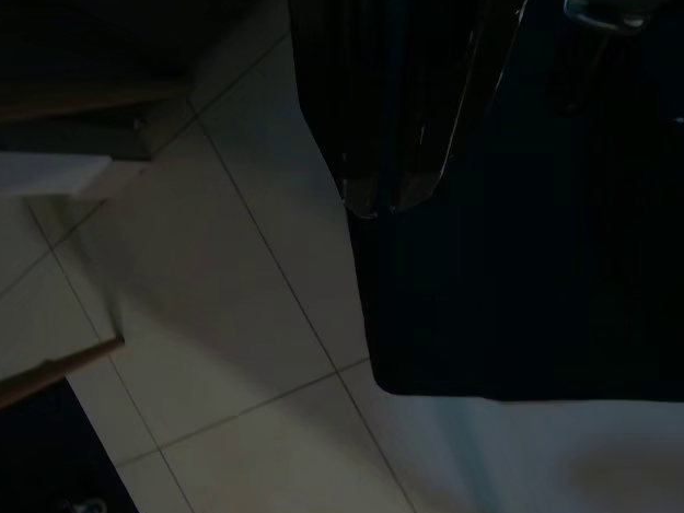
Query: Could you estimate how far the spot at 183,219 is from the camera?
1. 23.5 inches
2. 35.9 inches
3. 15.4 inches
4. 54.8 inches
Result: 2
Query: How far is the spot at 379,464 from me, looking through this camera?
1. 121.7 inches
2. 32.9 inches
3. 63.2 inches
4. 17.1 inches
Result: 2
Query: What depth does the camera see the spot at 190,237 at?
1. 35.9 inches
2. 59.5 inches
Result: 1
